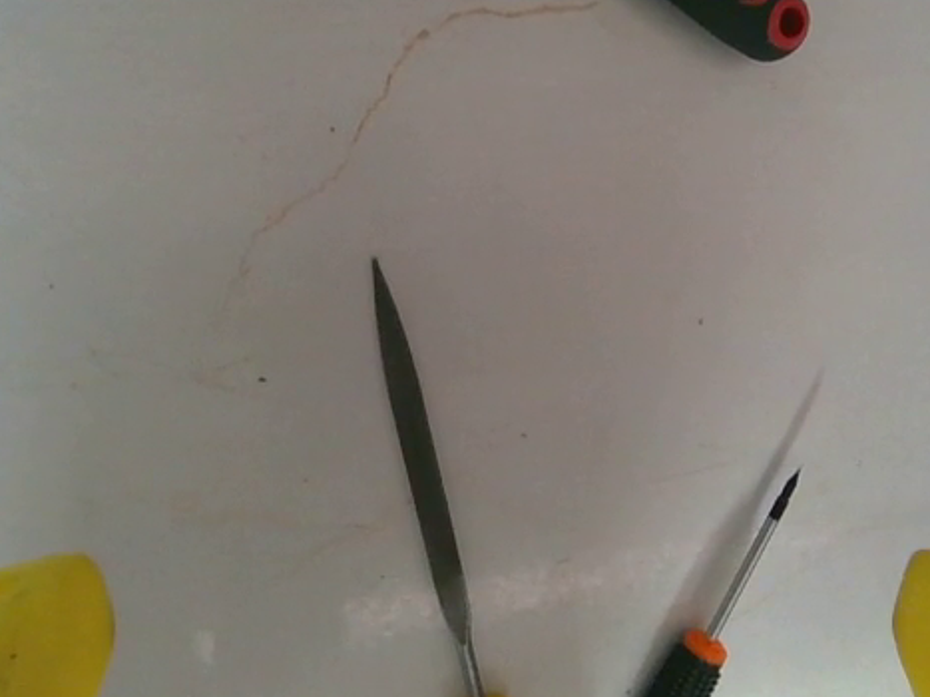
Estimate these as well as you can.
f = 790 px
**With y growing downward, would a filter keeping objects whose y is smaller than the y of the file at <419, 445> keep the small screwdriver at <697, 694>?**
No.

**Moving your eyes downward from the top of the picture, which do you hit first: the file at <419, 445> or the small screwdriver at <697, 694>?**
The file.

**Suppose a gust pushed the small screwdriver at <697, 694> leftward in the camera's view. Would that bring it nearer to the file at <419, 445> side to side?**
Yes.

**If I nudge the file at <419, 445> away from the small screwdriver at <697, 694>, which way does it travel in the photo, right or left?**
Left.

